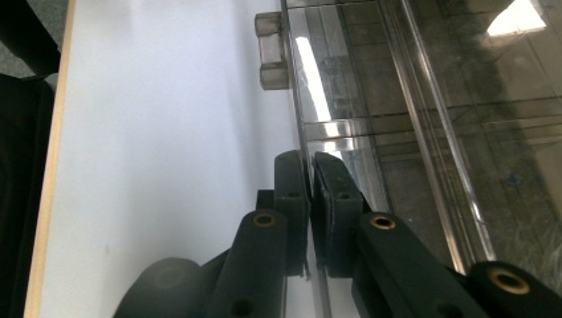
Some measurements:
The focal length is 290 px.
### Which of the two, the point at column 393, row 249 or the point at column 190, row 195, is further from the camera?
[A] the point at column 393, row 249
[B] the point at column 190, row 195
B

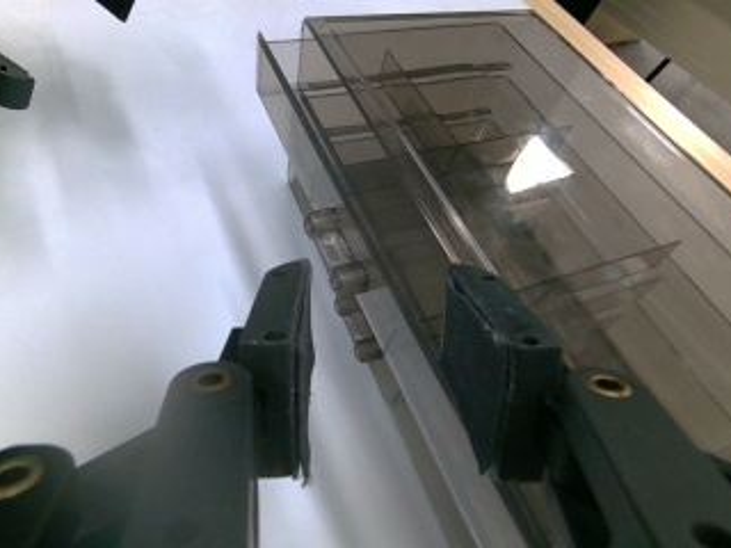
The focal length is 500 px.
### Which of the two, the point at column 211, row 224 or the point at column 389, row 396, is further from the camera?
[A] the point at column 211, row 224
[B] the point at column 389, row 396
A

